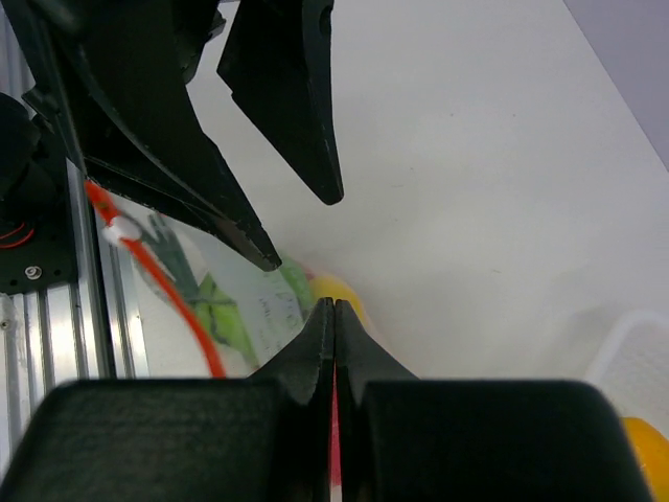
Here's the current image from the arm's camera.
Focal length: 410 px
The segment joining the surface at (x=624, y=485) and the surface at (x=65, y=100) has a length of 5 in.
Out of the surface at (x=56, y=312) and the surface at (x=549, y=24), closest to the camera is the surface at (x=56, y=312).
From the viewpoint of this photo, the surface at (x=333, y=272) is 18 in away.
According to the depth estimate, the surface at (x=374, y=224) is 19 in from the camera.
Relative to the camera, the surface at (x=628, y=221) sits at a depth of 21 in.
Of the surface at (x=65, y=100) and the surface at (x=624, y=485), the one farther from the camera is the surface at (x=65, y=100).
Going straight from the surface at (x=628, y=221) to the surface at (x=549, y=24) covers 13 in.
